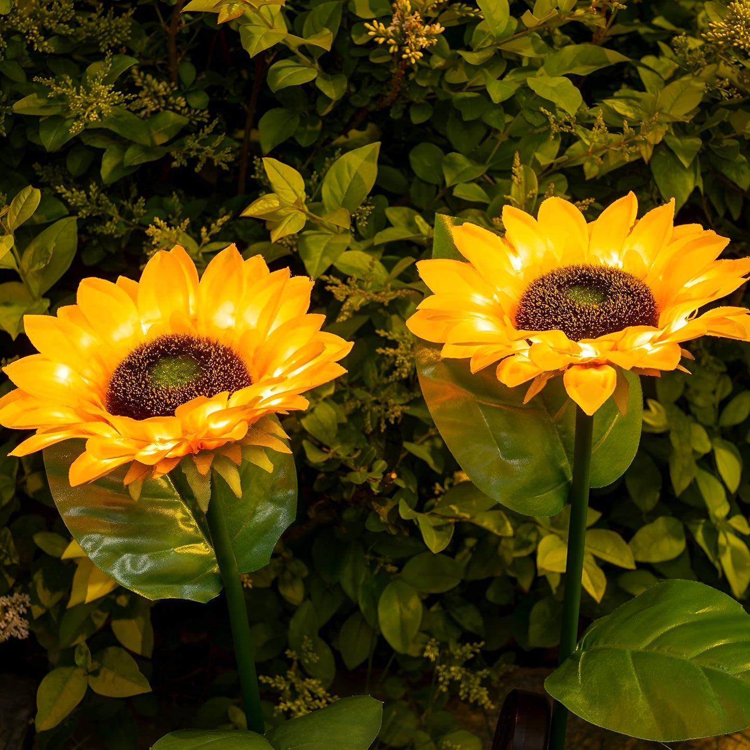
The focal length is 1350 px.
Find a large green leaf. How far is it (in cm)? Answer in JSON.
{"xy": [518, 427], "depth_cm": 63.9}
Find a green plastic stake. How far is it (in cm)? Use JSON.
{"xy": [235, 611], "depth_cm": 61.7}
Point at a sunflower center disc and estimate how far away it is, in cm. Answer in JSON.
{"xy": [173, 376], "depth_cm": 58.3}
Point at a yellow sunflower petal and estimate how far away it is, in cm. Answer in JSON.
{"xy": [109, 318], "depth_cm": 60.6}
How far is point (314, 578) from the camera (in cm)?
85.8
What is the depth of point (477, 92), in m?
0.769
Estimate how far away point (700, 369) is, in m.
0.858
